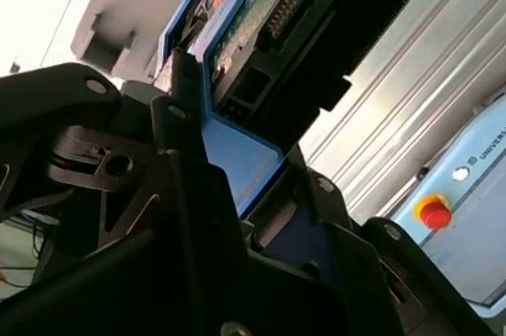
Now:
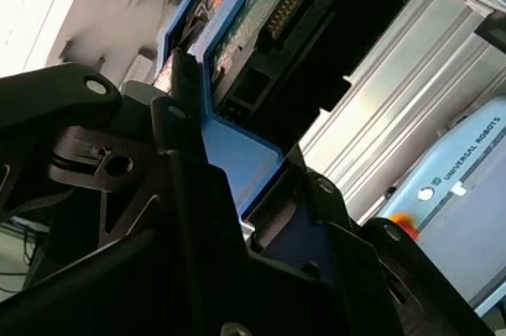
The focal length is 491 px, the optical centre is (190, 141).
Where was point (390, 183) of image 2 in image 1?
[422, 164]
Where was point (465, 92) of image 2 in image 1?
[502, 68]
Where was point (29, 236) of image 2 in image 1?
[37, 230]
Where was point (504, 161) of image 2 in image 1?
out of view
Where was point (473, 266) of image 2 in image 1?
out of view
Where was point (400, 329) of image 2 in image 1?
on the gripper
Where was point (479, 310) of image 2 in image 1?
out of view
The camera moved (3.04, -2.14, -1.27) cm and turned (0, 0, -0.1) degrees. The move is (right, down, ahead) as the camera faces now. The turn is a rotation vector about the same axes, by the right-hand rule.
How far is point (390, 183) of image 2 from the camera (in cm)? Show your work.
In image 1: (422, 164)
Lens distortion: small
Corrected for the turn = (422, 164) rotated by (0, 0, 0.1) degrees = (422, 164)
Shift in x = 422 − 390 = 32 px
Pixels from centre = 422 − 190 = 232 px
Depth = (focal length × move right − pixels from centre × move ahead) ÷ shift = (491 × 3.04 − 232 × (-1.27)) ÷ 32 = (1492.64 − (-294.64)) ÷ 32 = 1787.28 ÷ 32 = 55.9 cm
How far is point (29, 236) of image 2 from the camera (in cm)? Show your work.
In image 1: (37, 230)
Lens distortion: small
Corrected for the turn = (37, 230) rotated by (0, 0, 0.1) degrees = (37, 230)
Shift in x = 37 − 29 = 8 px, too small to triangulate
Estimated depth ≈ 142.5 cm
